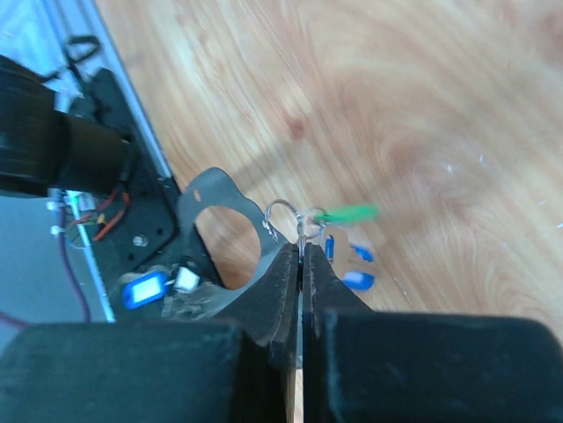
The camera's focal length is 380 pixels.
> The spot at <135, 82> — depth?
It's 0.370 m away.
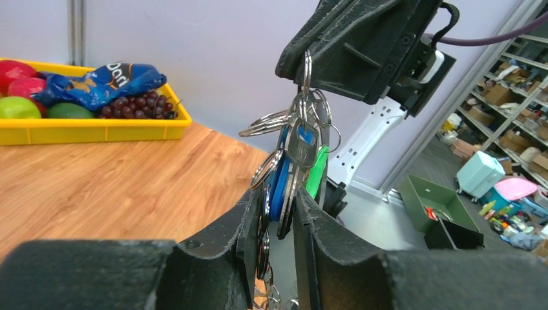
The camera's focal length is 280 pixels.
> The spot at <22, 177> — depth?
It's 0.466 m away.
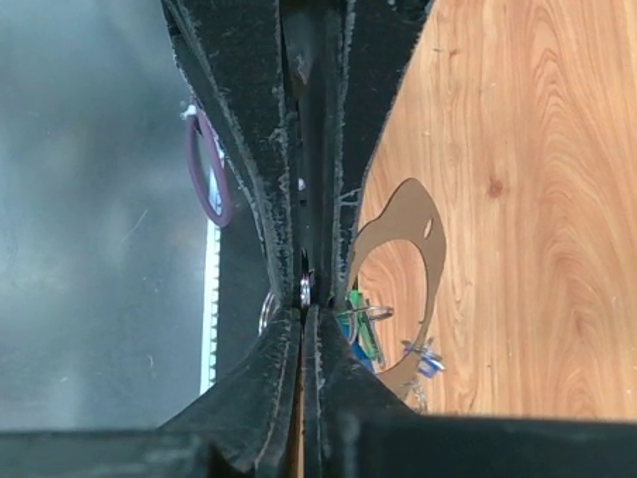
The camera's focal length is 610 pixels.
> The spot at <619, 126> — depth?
It's 0.504 m away.
